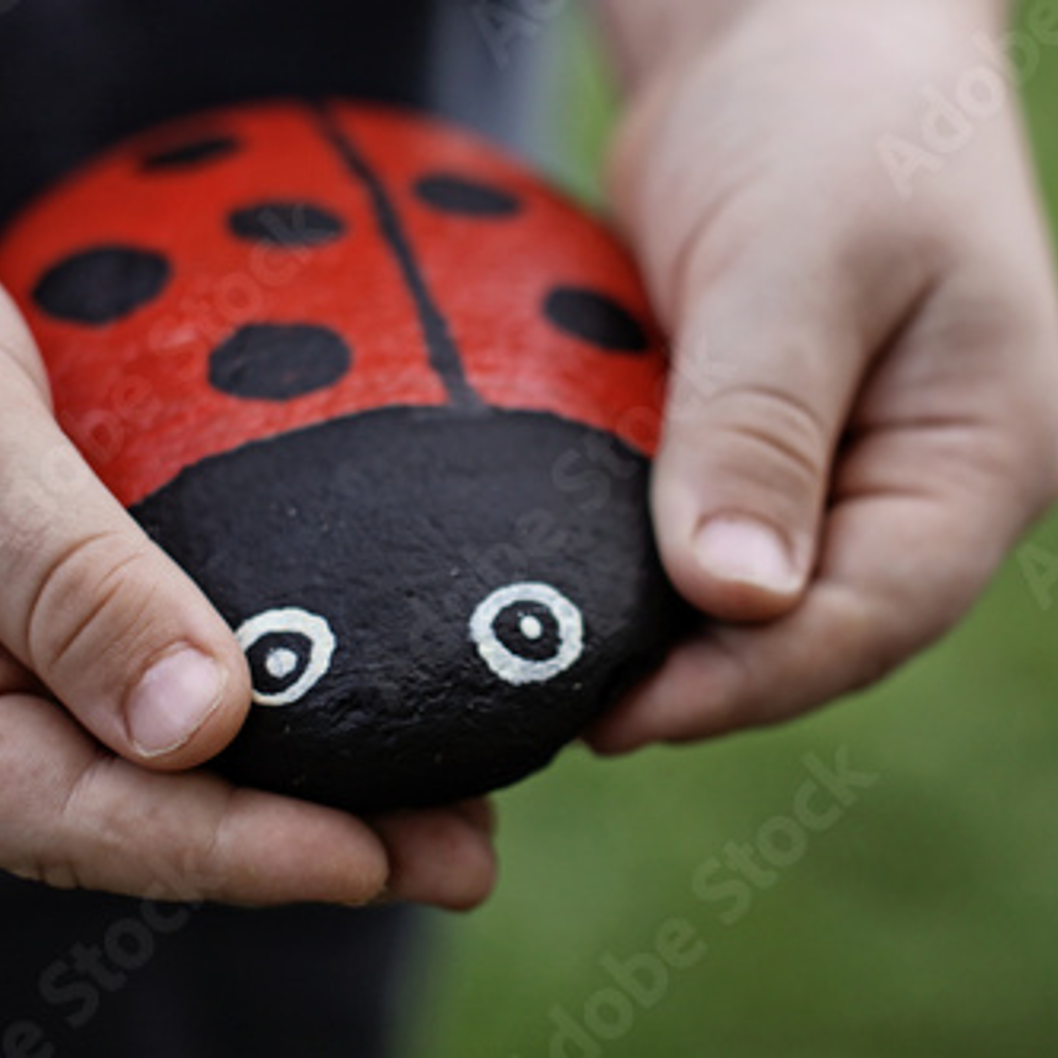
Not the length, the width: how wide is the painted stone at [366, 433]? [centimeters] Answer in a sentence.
Width-wise, the painted stone at [366, 433] comes in at 8.6 cm.

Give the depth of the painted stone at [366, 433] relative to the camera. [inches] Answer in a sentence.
The painted stone at [366, 433] is at a depth of 13.6 in.

